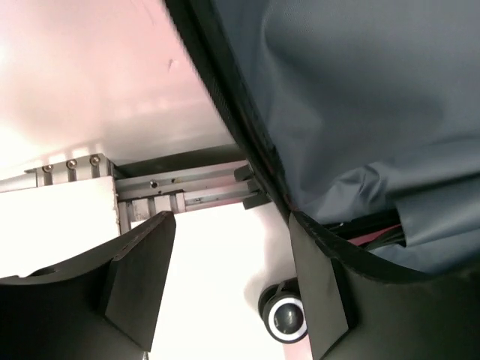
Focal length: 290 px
Measured against the claw, the black luggage wheel near (289, 319) lies right.
The side offset from the fingertips to the metal rail near (188, 188) works out to 7 centimeters to the left.
Measured along the approach axis, the fingertips are short of the metal rail near (188, 188) by 18 centimeters.
